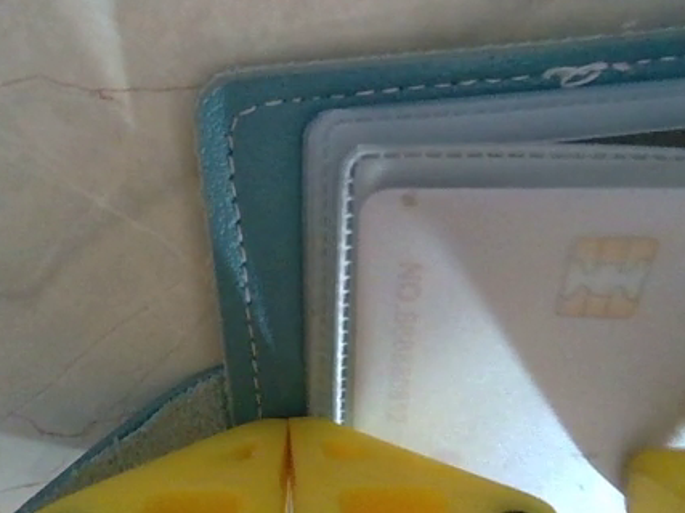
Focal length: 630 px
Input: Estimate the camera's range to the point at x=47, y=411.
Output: roughly 8.1 centimeters
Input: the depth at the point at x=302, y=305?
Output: roughly 7.9 centimeters
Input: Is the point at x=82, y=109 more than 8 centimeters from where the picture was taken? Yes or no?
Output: no
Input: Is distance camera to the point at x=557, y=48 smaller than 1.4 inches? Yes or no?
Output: no
